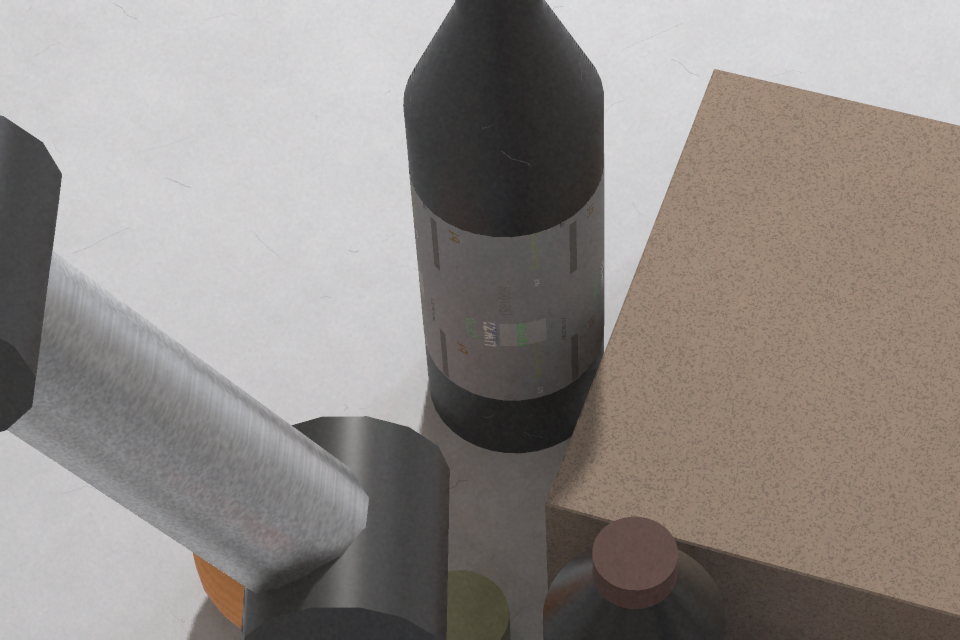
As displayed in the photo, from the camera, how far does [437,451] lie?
0.890 metres

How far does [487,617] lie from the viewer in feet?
3.500

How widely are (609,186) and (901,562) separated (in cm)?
28.3

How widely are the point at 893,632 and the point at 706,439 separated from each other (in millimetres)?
103

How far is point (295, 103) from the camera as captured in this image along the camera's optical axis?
126.0 centimetres

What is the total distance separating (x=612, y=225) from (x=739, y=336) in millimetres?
154

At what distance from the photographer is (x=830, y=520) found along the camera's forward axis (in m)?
1.019

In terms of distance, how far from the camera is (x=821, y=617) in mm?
1026

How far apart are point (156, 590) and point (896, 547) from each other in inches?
12.09

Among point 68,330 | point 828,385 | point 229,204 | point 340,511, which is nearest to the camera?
point 68,330

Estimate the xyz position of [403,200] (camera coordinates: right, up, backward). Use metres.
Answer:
(-0.035, 0.055, -1.223)

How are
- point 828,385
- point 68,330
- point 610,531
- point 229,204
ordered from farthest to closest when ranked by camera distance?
point 229,204
point 828,385
point 610,531
point 68,330

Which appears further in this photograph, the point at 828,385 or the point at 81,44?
the point at 81,44

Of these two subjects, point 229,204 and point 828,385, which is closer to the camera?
point 828,385

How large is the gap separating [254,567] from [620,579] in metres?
0.152

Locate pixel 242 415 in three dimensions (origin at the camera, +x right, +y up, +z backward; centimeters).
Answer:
(-7.2, -2.9, -81.7)

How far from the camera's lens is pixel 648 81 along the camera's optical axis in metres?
1.260

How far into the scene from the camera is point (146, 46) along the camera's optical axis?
50.59 inches

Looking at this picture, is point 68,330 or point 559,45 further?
point 559,45

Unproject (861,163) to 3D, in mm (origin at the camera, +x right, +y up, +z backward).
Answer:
(159, 65, -1121)

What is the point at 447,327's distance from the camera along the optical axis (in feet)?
3.556

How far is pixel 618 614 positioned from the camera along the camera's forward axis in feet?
3.099

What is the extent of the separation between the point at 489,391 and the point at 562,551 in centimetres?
8.6
